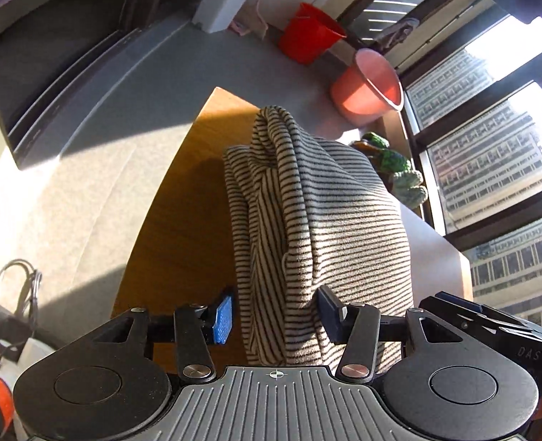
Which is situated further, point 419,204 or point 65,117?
point 419,204

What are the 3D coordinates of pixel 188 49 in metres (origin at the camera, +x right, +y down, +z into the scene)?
(-0.359, -0.740, 0.951)

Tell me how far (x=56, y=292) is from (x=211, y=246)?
53.4 cm

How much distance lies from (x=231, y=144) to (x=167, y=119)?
673mm

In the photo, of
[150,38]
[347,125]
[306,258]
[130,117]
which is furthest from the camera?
[347,125]

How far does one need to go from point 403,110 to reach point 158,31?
57.54 inches

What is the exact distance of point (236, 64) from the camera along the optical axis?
107.2 cm

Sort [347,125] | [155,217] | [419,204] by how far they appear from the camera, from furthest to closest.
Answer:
[347,125] → [419,204] → [155,217]

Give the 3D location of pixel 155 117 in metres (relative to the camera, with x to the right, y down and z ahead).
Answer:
(-0.363, -0.324, 0.747)

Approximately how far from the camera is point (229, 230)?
0.189m

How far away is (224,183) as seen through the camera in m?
0.203

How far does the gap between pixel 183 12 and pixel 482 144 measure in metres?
1.635

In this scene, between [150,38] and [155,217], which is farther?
[150,38]

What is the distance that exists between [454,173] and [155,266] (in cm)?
140.4

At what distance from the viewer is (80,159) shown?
1.874 feet

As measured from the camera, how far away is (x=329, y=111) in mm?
1333

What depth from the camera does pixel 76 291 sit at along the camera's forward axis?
18.45 inches

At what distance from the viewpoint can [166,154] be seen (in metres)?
0.723

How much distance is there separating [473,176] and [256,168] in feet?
4.304

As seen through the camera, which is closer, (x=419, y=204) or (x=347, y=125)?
(x=419, y=204)

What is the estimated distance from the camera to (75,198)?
21.12 inches

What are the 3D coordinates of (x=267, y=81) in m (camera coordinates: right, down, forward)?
(-0.017, -0.651, 1.143)

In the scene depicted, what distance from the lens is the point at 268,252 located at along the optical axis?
0.130m
